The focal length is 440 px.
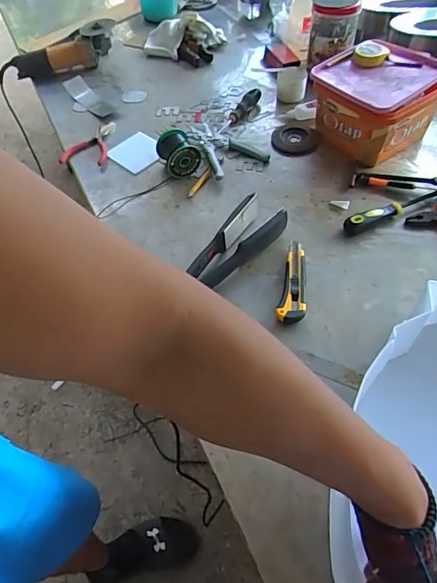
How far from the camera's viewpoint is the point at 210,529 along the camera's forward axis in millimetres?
1192

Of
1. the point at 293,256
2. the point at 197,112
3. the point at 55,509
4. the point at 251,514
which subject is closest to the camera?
the point at 251,514

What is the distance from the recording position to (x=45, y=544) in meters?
0.619

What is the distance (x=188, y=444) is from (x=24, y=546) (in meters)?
0.768

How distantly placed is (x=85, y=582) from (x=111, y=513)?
16.5 centimetres

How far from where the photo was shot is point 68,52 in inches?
44.43

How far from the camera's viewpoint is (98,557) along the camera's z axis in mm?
988

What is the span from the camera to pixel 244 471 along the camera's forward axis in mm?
554

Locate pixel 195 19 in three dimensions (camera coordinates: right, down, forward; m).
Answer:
(-0.062, -0.736, 1.161)

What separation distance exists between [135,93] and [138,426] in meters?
0.950

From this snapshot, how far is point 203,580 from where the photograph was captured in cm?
112.7

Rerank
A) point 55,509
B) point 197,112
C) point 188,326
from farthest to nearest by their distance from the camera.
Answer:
point 197,112 > point 55,509 > point 188,326

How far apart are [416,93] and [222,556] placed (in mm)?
1151

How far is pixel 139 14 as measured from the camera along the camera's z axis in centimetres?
133.1

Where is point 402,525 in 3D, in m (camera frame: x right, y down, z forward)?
(0.136, 0.173, 0.337)

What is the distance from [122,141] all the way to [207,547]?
1050 mm

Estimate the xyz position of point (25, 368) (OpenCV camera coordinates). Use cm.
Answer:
(-9.1, 3.6, 20.4)

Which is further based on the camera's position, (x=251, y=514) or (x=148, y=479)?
(x=148, y=479)

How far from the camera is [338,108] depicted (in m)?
0.851

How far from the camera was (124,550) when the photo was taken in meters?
1.117

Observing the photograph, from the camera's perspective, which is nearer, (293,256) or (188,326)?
(188,326)

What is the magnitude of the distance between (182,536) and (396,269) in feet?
2.831

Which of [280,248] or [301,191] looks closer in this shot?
[280,248]
